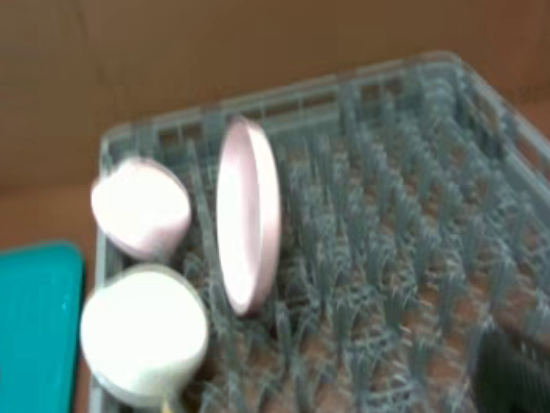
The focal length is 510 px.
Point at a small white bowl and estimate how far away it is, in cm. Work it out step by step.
Position in the image: (139, 197)
Opposite edges: (109, 174), (177, 242)
Apparent size = √((177 − 109)² + (242 − 174)²) = 96 px
Physical size ≈ 10.6 cm
Distance = focal length × physical size ÷ apparent size = 510 × 10.6 ÷ 96 = 56.3 cm
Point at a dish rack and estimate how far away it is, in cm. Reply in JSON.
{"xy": [452, 233], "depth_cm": 55.7}
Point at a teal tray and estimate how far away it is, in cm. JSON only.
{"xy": [14, 289], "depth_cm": 62.4}
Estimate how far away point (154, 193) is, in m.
0.558
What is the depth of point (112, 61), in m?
0.647
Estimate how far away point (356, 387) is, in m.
0.447
